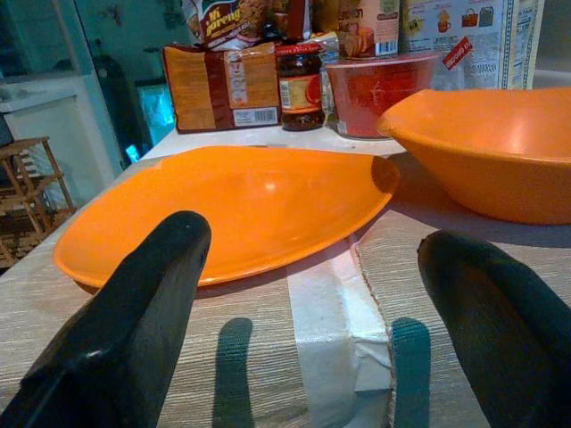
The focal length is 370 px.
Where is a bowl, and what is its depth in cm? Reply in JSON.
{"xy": [368, 86], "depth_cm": 39.6}
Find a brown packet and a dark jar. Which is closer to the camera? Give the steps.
Brown packet: pixel (220, 89), depth ≈ 52.9 cm
Dark jar: pixel (298, 60), depth ≈ 47.2 cm
Comparison: 47.2 < 52.9
Closer: dark jar
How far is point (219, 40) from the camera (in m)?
0.50
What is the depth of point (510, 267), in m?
0.07
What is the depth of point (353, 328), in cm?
15.7
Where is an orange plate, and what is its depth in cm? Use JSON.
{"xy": [277, 205], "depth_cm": 27.2}
